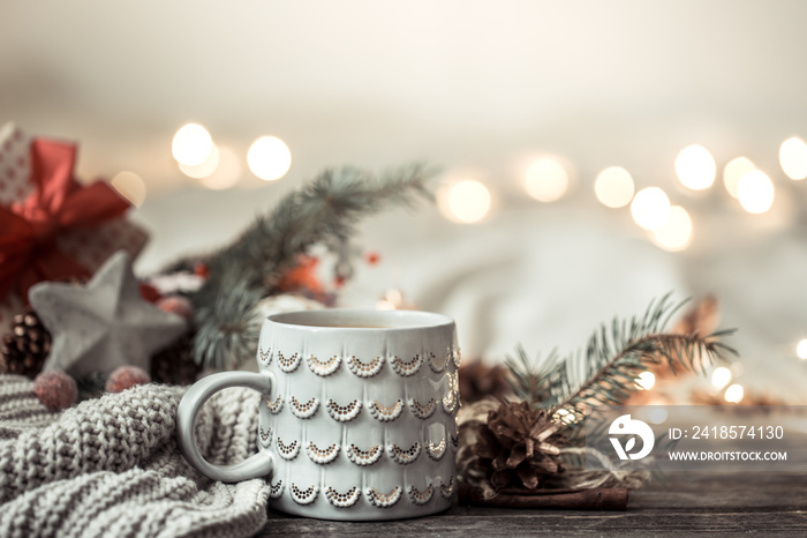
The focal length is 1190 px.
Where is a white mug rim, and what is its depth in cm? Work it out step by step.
Pixel: (360, 318)
Endpoints: (265, 320), (452, 320)
Apparent span = 452 - 265 = 187 px
Physical span ~ 8.9 cm
Distance from the camera = focal length * physical span / apparent span = 1190 * 8.9 / 187 = 56.6 cm
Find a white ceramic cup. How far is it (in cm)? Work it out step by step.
Pixel: (348, 413)
Endpoints: (178, 427), (457, 404)
Apparent span = sqrt((457 - 178)**2 + (427 - 404)**2) = 280 px
Physical span ~ 12.1 cm
Distance from the camera = focal length * physical span / apparent span = 1190 * 12.1 / 280 = 51.4 cm
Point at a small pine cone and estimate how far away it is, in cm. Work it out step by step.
Pixel: (519, 446)
Endpoints: (496, 410), (542, 484)
Apparent span = sqrt((542 - 496)**2 + (484 - 410)**2) = 87 px
Physical span ~ 4.0 cm
Distance from the camera = focal length * physical span / apparent span = 1190 * 4.0 / 87 = 54.7 cm
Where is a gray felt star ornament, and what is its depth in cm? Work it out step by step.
Pixel: (103, 321)
Endpoints: (39, 316), (186, 327)
Apparent span = sqrt((186 - 39)**2 + (327 - 316)**2) = 147 px
Physical span ~ 7.7 cm
Distance from the camera = focal length * physical span / apparent span = 1190 * 7.7 / 147 = 62.3 cm
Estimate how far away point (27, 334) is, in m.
0.632
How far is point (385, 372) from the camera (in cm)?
51.0
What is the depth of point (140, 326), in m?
0.623
